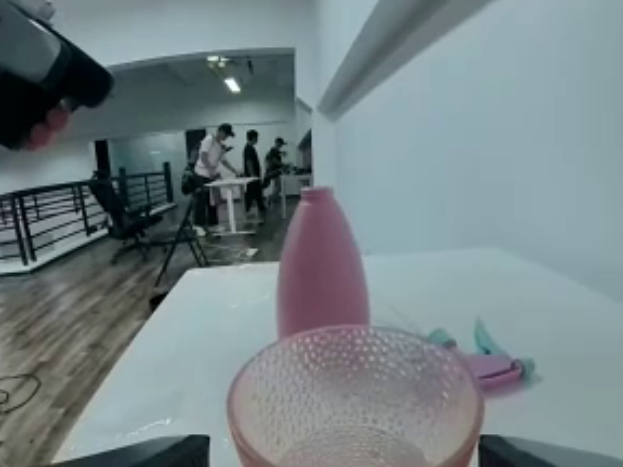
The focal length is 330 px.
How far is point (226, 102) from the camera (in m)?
4.63
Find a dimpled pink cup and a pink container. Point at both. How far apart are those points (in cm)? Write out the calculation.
Dimpled pink cup: at (353, 424), depth ~ 13.2 cm
Pink container: at (321, 290), depth ~ 25.7 cm
Gap in the image plane ~ 5.7 cm
Depth gap = 25.7 - 13.2 = 12.5 cm
Straight-line distance = sqrt(gap in the image plane**2 + depth gap**2) = sqrt(5.7**2 + 12.5**2) = 13.7 cm
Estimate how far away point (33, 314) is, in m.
2.25
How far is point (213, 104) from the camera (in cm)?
460.4
